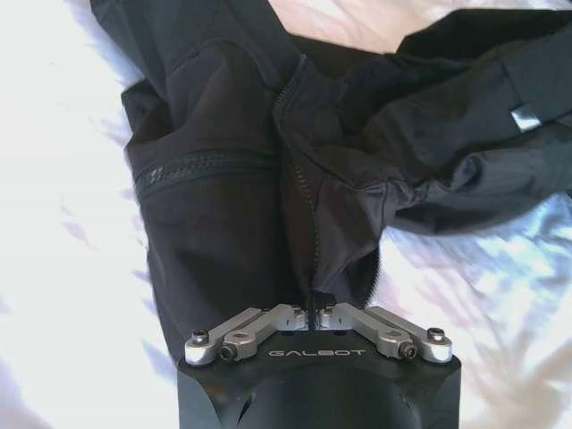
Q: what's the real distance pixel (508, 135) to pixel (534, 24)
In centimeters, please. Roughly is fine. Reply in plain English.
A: From pixel (508, 135) to pixel (534, 24) it is 21cm.
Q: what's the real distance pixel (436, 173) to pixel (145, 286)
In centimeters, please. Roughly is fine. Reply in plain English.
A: From pixel (436, 173) to pixel (145, 286) it is 27cm.
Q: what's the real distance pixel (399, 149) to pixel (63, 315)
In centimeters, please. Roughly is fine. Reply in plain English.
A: From pixel (399, 149) to pixel (63, 315) it is 30cm.
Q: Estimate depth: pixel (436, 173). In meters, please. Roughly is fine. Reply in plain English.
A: The z-distance from the camera to pixel (436, 173) is 0.32m.
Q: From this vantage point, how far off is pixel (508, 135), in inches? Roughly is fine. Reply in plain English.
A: Pixel (508, 135) appears at a camera distance of 13in.
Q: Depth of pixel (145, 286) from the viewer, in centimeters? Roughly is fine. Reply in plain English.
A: Measured from the camera, pixel (145, 286) is 25cm away.
